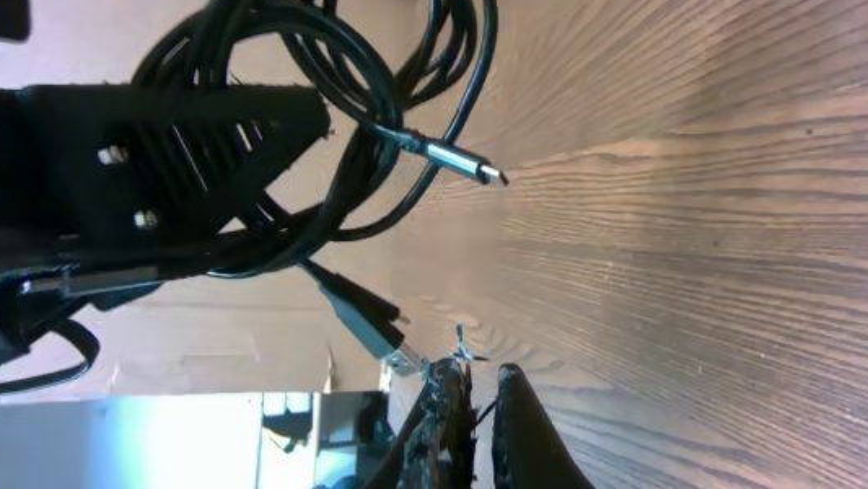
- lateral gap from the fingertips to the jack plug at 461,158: left: 0.4 in
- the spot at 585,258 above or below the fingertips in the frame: above
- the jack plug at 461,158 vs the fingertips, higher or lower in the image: higher
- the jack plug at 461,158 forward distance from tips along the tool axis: 3.9 in
